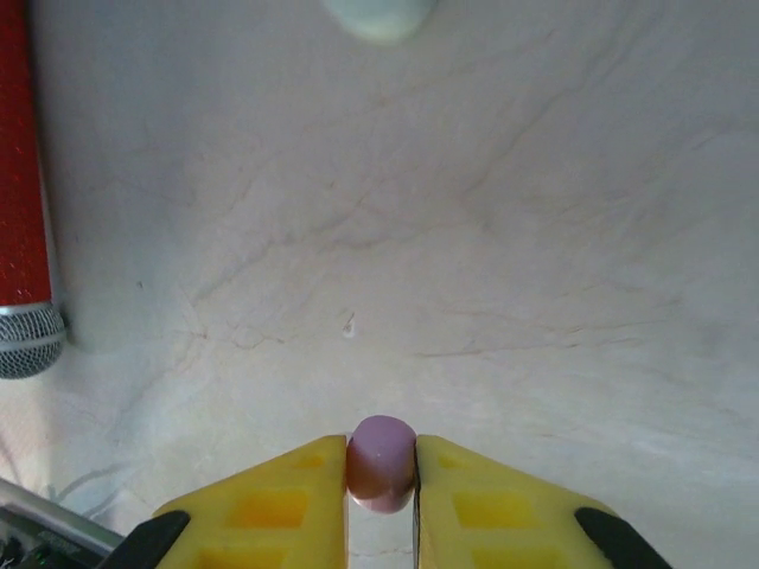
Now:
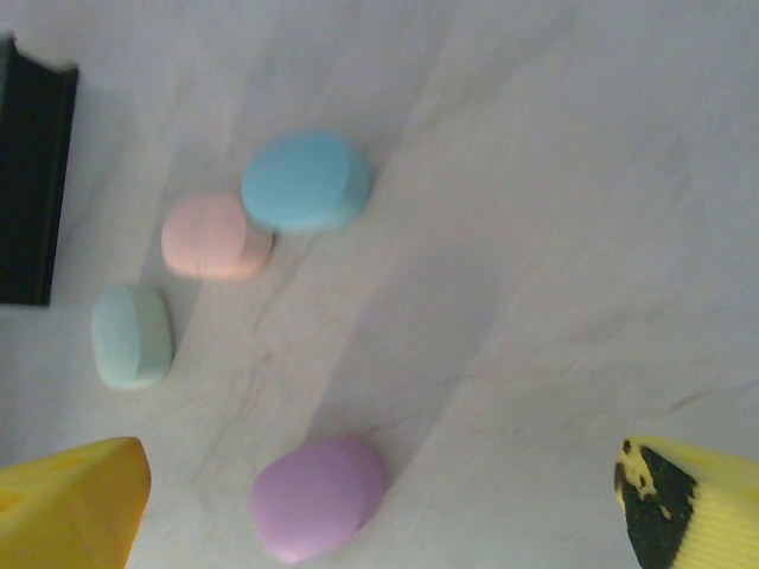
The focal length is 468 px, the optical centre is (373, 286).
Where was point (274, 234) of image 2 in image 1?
out of view
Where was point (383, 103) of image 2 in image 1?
out of view
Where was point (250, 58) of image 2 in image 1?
out of view
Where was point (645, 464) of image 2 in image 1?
on the gripper
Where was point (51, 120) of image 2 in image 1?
out of view
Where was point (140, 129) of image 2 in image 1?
out of view
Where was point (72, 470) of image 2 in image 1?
on the gripper
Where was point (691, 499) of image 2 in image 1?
on the gripper
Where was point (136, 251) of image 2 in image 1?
out of view
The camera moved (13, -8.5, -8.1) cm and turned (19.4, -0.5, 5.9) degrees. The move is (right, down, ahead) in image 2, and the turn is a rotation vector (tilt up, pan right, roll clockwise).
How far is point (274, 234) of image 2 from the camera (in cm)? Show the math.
Match in image 1: out of view, so can't triangulate
Estimated depth ≈ 23.8 cm
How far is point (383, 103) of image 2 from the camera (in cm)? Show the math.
Match in image 1: out of view, so can't triangulate
Estimated depth ≈ 21.4 cm
